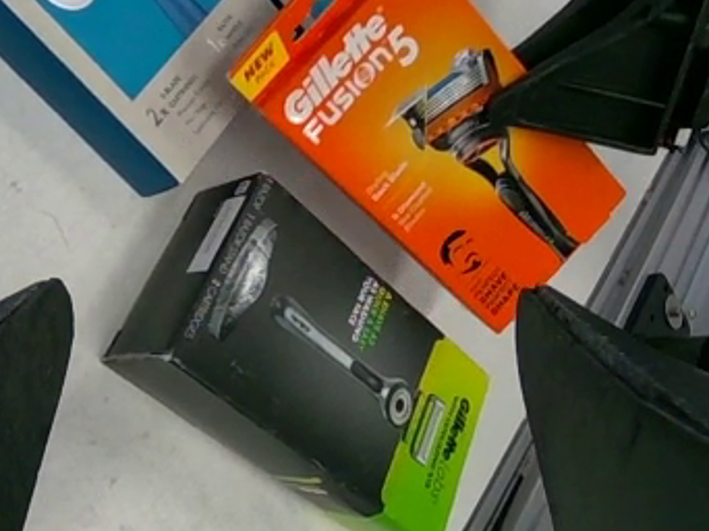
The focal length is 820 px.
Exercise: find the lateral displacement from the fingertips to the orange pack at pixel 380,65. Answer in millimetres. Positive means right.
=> 27
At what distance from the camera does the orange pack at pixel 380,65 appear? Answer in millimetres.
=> 355
